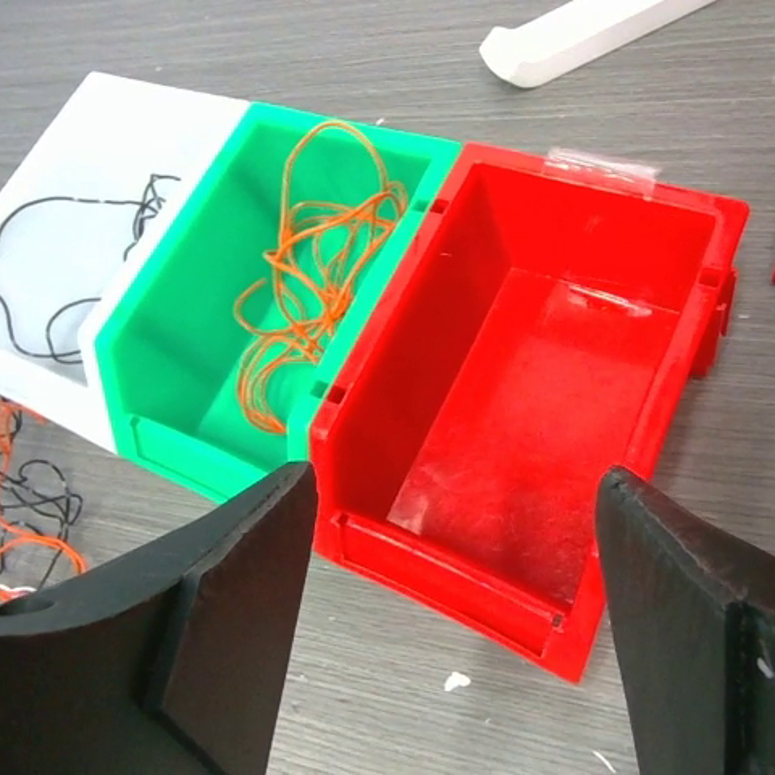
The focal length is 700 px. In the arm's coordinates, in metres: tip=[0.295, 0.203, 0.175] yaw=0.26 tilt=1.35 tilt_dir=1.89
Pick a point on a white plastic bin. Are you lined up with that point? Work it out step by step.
White plastic bin: at (138, 129)
Going straight down, the gripper lands at: (544, 589)
Error right in the picture: about -0.218 m
Error up in the picture: about 0.267 m
Picture right, in the arm's axes = (cos(yaw), sin(yaw)) = (cos(0.26), sin(0.26)) = (0.966, 0.257)
Picture up, in the arm's axes = (-sin(yaw), cos(yaw)) = (-0.257, 0.966)
Move = error right * picture right + error up * picture up = -0.218 * (0.966, 0.257) + 0.267 * (-0.257, 0.966) = (-0.279, 0.202) m
Target = tip + move = (0.295, 0.203) + (-0.279, 0.202) = (0.016, 0.405) m
Distance to move = sqrt((-0.279)^2 + 0.202^2) = 0.344 m
Lined up (within 0.02 m)? 0.344 >= 0.02, so no
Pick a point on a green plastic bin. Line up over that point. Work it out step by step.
Green plastic bin: at (171, 343)
Going straight down, the gripper lands at: (544, 589)
Error right in the picture: about -0.170 m
Error up in the picture: about 0.122 m
Picture right, in the arm's axes = (cos(yaw), sin(yaw)) = (cos(0.26), sin(0.26)) = (0.966, 0.257)
Picture up, in the arm's axes = (-sin(yaw), cos(yaw)) = (-0.257, 0.966)
Move = error right * picture right + error up * picture up = -0.170 * (0.966, 0.257) + 0.122 * (-0.257, 0.966) = (-0.196, 0.074) m
Target = tip + move = (0.295, 0.203) + (-0.196, 0.074) = (0.099, 0.277) m
Distance to move = sqrt((-0.196)^2 + 0.074^2) = 0.210 m
Lined up before the move (within 0.02 m)? 0.210 >= 0.02, so no
